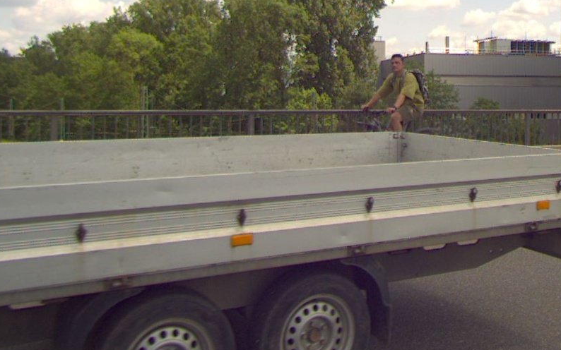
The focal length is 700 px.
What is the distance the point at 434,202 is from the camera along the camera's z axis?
342 cm

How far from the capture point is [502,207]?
3.53 metres

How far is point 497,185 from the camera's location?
356 cm

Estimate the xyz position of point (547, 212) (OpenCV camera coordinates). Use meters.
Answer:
(1.46, 0.21, 3.67)

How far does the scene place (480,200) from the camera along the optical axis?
3.55 meters

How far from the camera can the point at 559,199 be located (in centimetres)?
375

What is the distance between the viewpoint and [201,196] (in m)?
4.91

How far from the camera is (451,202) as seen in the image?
3.43 metres

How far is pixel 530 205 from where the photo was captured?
144 inches

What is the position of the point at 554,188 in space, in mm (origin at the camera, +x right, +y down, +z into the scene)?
(1526, 81, 3729)

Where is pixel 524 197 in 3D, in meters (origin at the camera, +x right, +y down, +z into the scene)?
(1.30, 0.12, 3.59)

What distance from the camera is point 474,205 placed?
353 centimetres
